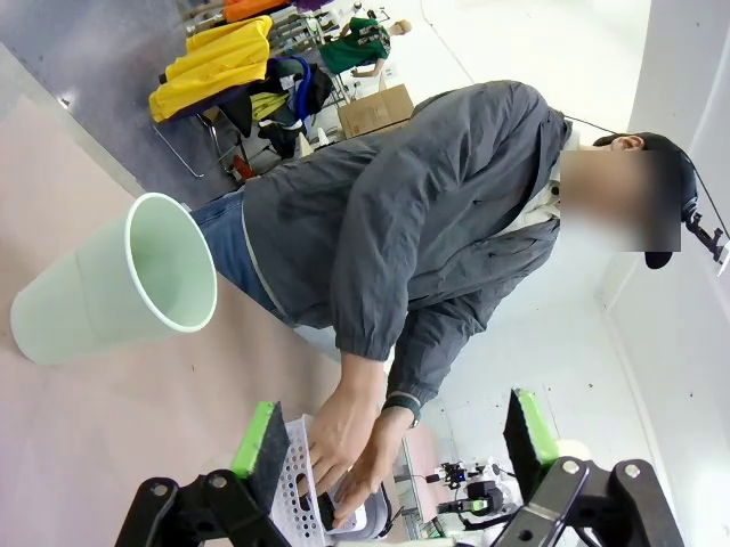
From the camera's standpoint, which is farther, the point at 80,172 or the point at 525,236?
the point at 525,236

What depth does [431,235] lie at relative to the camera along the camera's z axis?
2.095 feet

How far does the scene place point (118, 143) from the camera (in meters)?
1.493

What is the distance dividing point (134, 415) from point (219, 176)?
2.393 m

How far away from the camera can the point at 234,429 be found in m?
0.489

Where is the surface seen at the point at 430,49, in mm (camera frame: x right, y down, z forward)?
(548, -2344, 3462)

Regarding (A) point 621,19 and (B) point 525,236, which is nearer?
(B) point 525,236

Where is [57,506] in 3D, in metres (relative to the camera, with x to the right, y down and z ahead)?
(-0.233, 0.157, 0.209)

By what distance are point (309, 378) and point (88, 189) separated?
1.797 ft

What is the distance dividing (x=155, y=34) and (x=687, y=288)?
354.4cm

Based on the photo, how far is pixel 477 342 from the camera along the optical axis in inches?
142.70

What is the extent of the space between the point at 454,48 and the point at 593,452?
3.755 meters

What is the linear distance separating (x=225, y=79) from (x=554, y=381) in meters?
3.246

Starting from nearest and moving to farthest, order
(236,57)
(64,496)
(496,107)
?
(64,496) → (496,107) → (236,57)

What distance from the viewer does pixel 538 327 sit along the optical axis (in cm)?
349.4

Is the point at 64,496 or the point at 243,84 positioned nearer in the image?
the point at 64,496

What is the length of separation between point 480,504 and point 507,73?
3703 millimetres

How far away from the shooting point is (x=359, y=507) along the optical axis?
1.995ft

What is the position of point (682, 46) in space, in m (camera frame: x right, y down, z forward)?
(1.463, -1.171, 1.286)

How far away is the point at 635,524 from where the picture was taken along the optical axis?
68 mm

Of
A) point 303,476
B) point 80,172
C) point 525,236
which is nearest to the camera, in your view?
point 80,172

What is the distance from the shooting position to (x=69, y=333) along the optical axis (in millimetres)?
213

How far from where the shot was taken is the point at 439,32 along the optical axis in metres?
3.269
